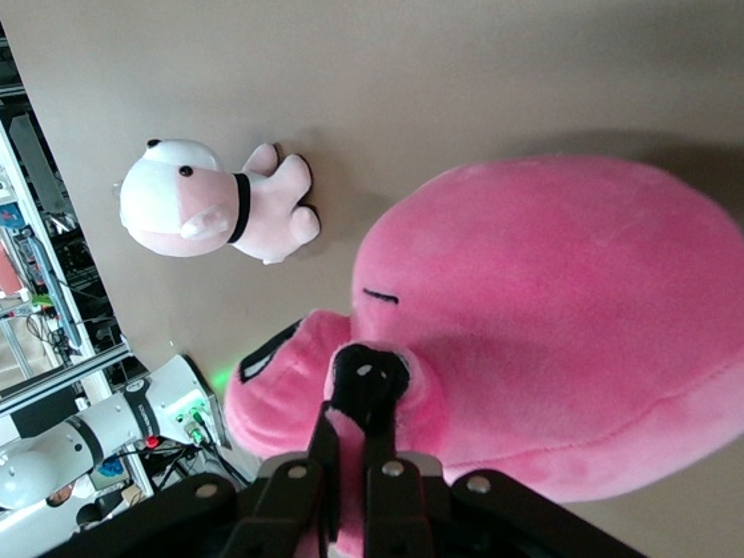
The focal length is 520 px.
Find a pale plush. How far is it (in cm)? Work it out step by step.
Location: (209, 201)
Edge pixels: (120, 197), (310, 206)
Apparent size = sqrt((310 - 120)**2 + (206 - 197)**2) = 190 px
Real size ~ 18.7 cm
Depth = focal length * real size / apparent size = 520 * 18.7 / 190 = 51.2 cm
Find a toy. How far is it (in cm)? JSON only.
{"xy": [588, 318], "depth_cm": 18.3}
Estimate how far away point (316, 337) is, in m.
0.188
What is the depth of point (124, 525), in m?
0.098
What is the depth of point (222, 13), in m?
0.550
